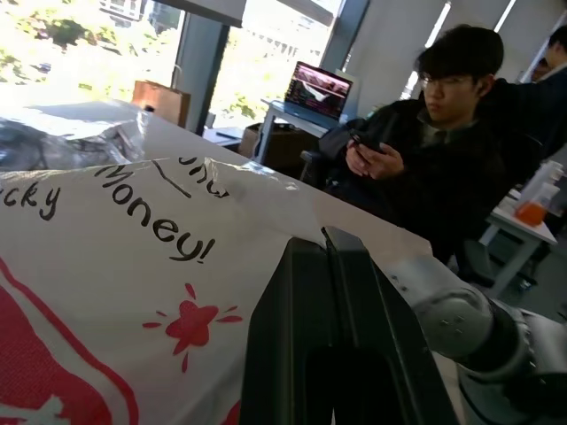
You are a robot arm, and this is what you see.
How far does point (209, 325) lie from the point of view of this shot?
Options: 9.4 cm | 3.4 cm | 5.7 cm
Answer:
9.4 cm
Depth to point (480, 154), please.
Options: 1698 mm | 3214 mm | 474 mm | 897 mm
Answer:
897 mm
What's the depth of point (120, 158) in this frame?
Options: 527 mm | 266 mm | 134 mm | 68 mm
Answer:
527 mm
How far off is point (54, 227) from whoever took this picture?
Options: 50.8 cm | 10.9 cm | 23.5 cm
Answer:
10.9 cm
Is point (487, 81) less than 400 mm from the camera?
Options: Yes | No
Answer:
No
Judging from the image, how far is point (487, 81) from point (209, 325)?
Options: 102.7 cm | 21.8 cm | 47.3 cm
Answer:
102.7 cm
